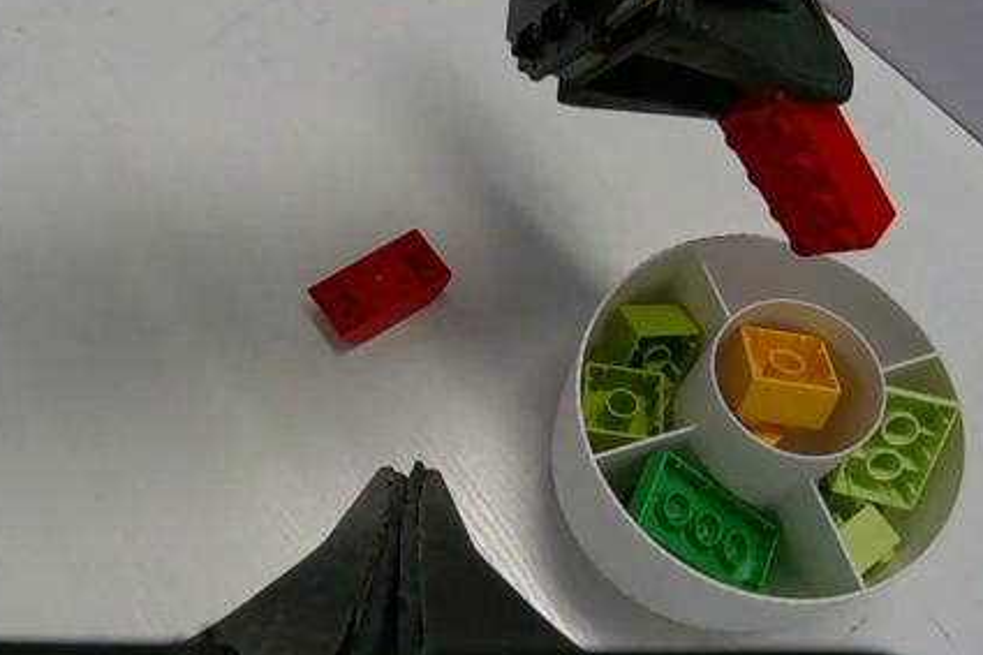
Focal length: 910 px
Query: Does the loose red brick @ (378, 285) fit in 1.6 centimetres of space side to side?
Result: No.
